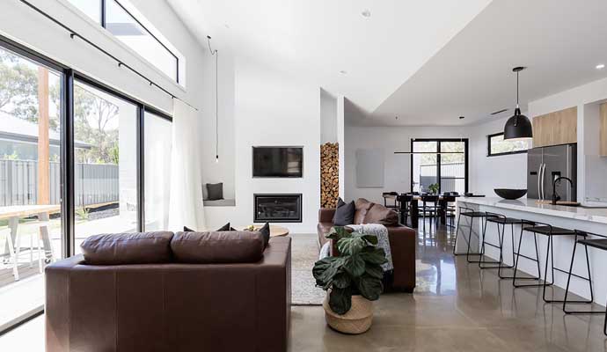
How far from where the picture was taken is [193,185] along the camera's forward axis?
19.0 ft

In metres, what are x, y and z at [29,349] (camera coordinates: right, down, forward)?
(-1.96, 1.24, 2.15)

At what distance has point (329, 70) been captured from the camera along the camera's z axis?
17.3ft

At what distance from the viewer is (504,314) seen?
267cm

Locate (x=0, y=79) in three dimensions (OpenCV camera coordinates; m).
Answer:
(-2.38, -0.76, 2.37)

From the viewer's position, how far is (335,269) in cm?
230

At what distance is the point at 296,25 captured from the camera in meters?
4.14

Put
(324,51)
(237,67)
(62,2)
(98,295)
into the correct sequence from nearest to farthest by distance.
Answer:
(98,295) < (62,2) < (324,51) < (237,67)

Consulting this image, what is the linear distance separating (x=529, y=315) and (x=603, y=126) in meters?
3.53

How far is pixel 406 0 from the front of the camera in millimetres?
2834

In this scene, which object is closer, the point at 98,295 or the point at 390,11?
the point at 98,295

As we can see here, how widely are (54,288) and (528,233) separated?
479 cm

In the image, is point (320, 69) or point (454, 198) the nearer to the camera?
point (320, 69)

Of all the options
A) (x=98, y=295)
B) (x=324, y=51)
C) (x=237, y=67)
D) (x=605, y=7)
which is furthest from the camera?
(x=237, y=67)

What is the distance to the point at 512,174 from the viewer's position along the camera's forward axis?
283 inches

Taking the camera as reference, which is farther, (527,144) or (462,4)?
(527,144)

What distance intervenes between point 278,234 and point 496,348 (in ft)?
8.19

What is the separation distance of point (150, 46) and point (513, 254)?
19.9 ft

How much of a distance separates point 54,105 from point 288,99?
408cm

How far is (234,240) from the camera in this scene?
1979 millimetres

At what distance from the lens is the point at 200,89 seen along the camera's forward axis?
680 cm

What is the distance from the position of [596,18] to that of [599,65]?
159 centimetres

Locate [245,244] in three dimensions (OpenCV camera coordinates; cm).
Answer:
(-38, 44, 196)
